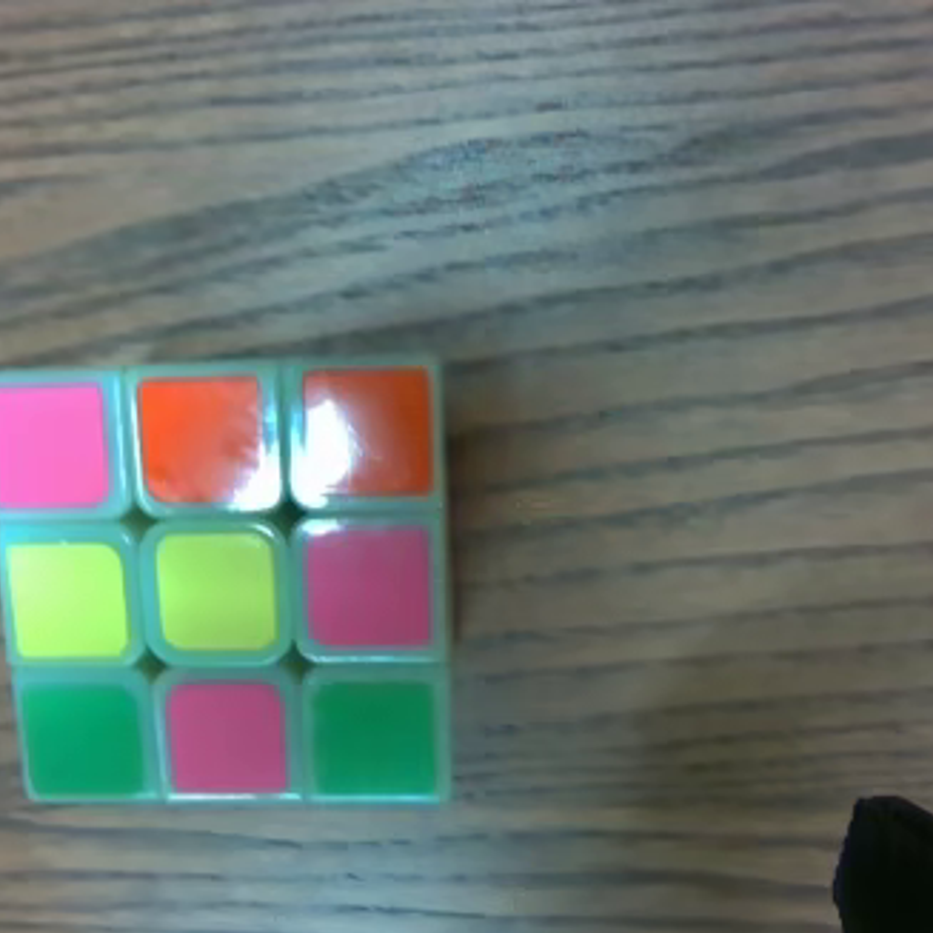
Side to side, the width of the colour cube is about 5.4 cm.
